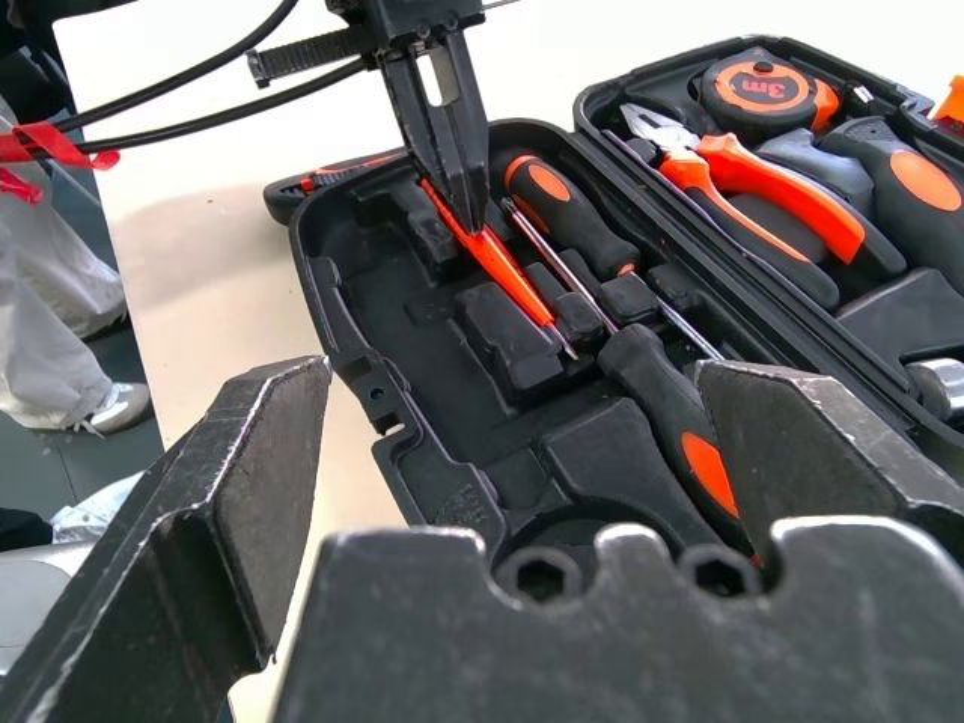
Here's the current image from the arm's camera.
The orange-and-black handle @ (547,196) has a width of 2cm.
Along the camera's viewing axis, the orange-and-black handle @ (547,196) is 25cm out.
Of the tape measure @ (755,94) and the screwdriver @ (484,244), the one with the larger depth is the tape measure.
